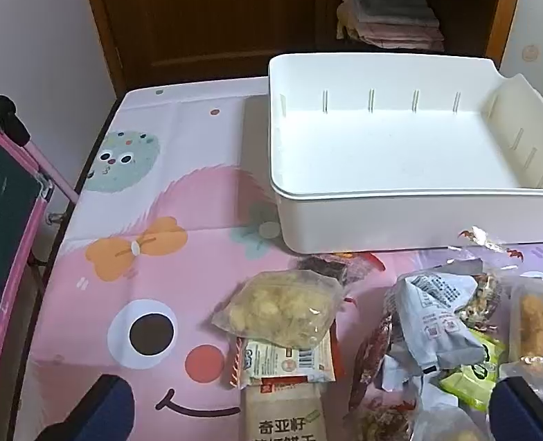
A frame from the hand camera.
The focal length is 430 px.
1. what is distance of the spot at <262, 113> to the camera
It's 55.5 centimeters away.
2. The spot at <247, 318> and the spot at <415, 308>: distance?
Estimated: 12.4 centimeters.
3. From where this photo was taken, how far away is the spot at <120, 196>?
It's about 47.3 centimeters away.
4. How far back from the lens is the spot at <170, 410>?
Approximately 30.9 centimeters.
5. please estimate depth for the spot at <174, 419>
30.5 centimeters from the camera.
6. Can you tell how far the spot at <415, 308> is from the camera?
About 28.3 centimeters from the camera.
